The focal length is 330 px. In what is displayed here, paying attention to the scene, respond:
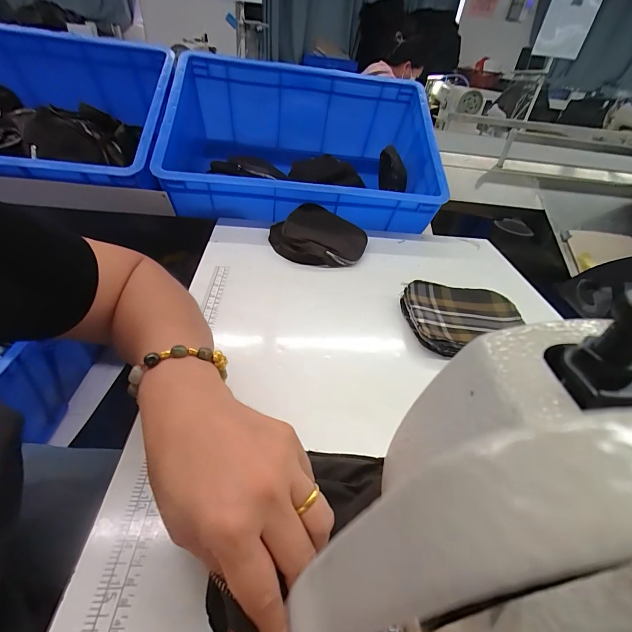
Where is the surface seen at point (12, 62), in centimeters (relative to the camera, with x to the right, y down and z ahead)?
(-57.1, -47.6, 62.8)

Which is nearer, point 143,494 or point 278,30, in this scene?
point 143,494

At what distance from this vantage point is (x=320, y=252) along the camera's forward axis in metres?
0.52

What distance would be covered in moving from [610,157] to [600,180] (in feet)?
0.42

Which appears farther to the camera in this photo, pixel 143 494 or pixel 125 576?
pixel 143 494

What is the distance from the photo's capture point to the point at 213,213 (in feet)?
2.00

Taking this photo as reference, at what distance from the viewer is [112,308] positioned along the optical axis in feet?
0.99

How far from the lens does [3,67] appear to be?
0.64 meters

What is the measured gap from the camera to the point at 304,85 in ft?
2.38

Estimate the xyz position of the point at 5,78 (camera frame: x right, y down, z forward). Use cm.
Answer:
(-61.3, -46.9, 65.9)

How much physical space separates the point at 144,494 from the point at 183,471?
10.0 cm

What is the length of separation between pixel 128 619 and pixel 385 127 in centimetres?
93.2

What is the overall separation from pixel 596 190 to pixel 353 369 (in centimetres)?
109.5

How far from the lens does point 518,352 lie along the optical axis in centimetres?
8.4

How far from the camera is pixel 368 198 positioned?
1.969 ft

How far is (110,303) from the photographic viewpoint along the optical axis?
0.30 metres

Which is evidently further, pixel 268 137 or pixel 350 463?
pixel 268 137

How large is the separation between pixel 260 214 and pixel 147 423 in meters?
0.49

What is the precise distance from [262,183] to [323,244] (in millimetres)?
151

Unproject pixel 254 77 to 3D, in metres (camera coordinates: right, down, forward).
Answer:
(-0.125, -0.488, 0.687)

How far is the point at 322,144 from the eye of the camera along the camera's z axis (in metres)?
0.87

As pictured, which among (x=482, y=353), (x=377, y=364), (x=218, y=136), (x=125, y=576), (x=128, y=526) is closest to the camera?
(x=482, y=353)

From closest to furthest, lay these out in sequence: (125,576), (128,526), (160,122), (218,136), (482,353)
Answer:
(482,353) < (125,576) < (128,526) < (160,122) < (218,136)
